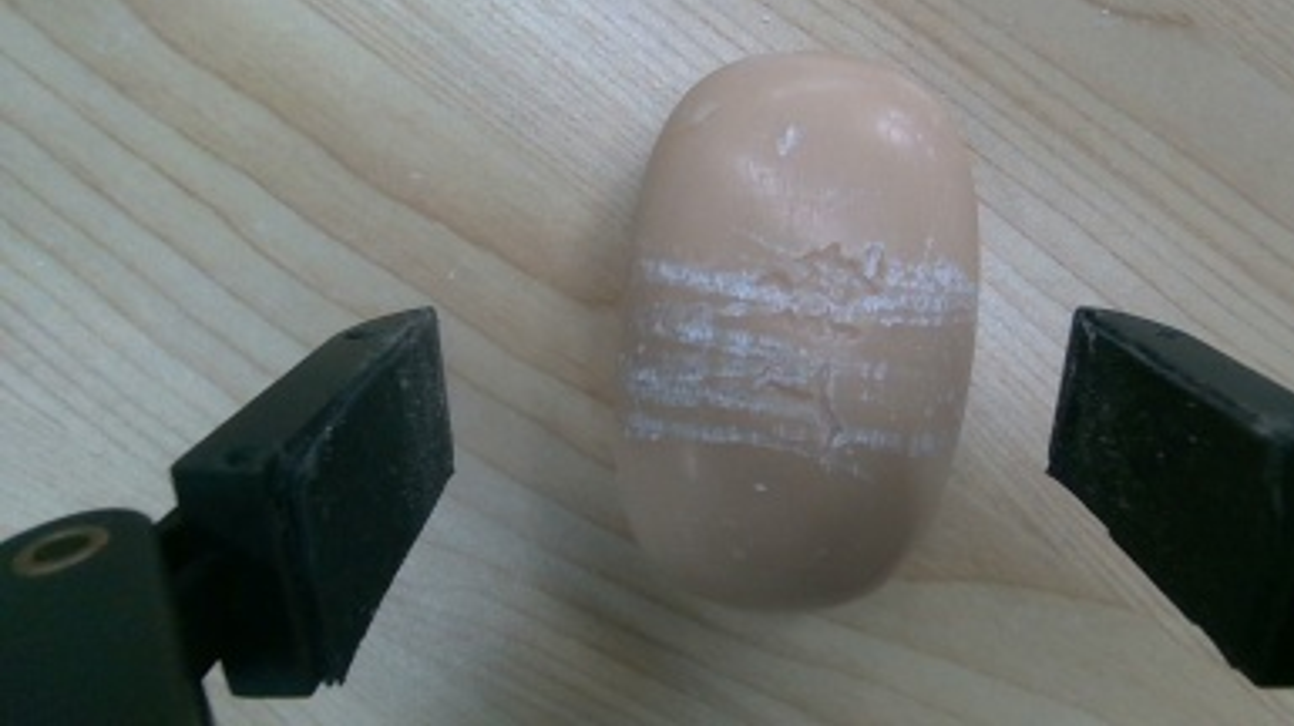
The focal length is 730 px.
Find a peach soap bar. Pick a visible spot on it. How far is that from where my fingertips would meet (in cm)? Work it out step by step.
Where the fingertips would meet: at (769, 364), depth ≈ 11.2 cm
Peach soap bar: at (804, 280), depth ≈ 10.9 cm
Ahead = object depth − fingertip depth = 10.9 − 11.2 = -0.3 cm
Right of the fingertips ≈ 0.5 cm
Down from the fingertips ≈ -1.3 cm
Total distance = √(ahead² + right² + down²) = √((-0.3)² + 0.5² + (-1.3)²) = 1.4 cm
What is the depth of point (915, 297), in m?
0.11
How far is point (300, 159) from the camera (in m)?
0.13
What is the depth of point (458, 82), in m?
0.13
